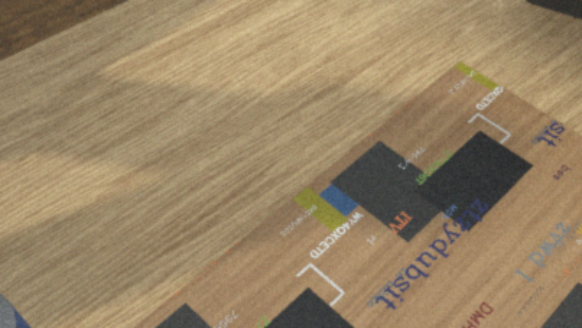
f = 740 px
[request] Compute the depth of the spot at (163, 227) in camera coordinates.
[reply] About 48.9 centimetres
[request] Compute the depth of the spot at (18, 177) in camera coordinates.
[reply] About 52.9 centimetres
[request] Compute the depth of the spot at (272, 132) in camera coordinates.
[reply] About 52.7 centimetres
[request] Compute the depth of the spot at (175, 166) in camera coordinates.
[reply] About 51.8 centimetres
[request] Compute the depth of the spot at (49, 83) in camera coordinates.
[reply] About 58.2 centimetres
[request] Compute the depth of the spot at (530, 318) in camera coordinates.
[reply] About 41.3 centimetres
